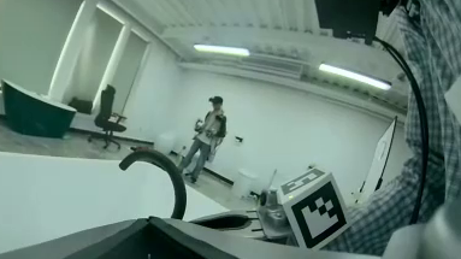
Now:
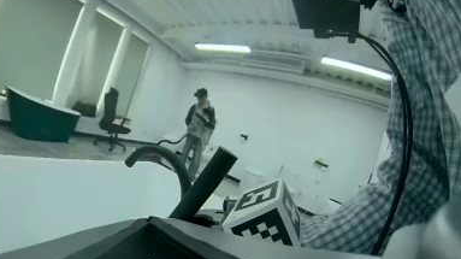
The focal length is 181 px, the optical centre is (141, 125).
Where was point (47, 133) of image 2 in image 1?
[42, 128]
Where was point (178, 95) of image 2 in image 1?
[175, 95]
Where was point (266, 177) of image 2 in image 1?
[260, 179]
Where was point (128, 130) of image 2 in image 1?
[123, 128]
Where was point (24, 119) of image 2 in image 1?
[19, 114]
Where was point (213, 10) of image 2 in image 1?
[214, 11]
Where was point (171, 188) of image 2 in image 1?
[167, 189]
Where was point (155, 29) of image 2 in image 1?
[155, 28]
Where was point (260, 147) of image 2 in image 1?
[255, 150]
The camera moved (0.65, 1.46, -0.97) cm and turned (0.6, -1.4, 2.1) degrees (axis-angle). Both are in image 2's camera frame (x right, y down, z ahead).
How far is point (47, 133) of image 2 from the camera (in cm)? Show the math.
Same point in image 1: (42, 128)
Lens distortion: too large to triangulate
Estimated depth ~ 303.8 cm
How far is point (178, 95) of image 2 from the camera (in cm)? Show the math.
Same point in image 1: (175, 95)
Lens distortion: small
Corrected for the turn = (175, 95) rotated by (-0.6, 1.4, -2.1) degrees = (178, 95)
Parallax in x = 178 - 178 = 0 px, too small to triangulate
Estimated depth ~ 611.2 cm
